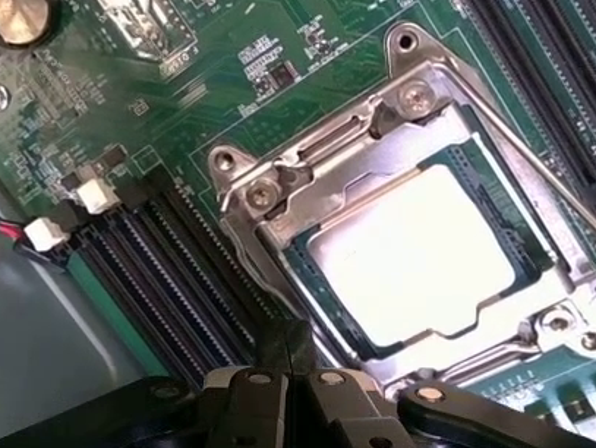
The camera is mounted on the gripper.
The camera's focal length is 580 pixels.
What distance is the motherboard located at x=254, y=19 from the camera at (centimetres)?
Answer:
14.6 centimetres.
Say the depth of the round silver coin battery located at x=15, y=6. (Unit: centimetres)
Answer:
14.4 centimetres.
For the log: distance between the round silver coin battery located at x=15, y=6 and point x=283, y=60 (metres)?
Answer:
0.074 metres.
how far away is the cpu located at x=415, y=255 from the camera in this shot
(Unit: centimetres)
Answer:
15.5 centimetres.
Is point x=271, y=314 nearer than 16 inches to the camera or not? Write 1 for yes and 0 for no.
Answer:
1
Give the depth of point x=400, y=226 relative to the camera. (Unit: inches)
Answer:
6.0 inches.
